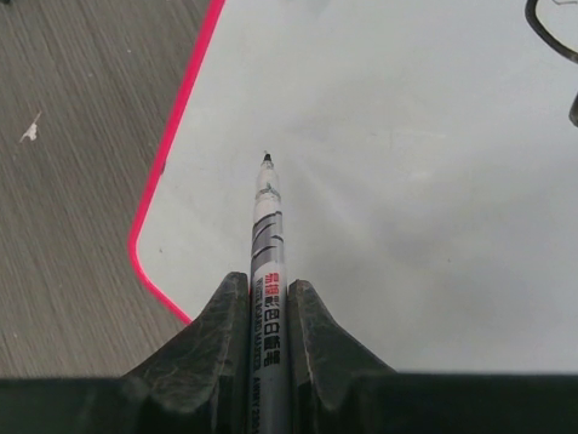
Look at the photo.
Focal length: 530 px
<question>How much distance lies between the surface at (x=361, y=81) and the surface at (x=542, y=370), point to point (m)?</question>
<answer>About 0.125 m.</answer>
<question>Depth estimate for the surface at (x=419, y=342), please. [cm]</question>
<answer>About 21.7 cm.</answer>
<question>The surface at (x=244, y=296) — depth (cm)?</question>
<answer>About 12.7 cm.</answer>
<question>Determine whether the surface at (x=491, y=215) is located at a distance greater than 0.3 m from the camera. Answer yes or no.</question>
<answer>No.</answer>
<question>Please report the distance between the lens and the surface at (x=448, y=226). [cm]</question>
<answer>About 19.1 cm.</answer>
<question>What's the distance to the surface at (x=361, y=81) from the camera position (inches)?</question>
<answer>About 7.3 in.</answer>
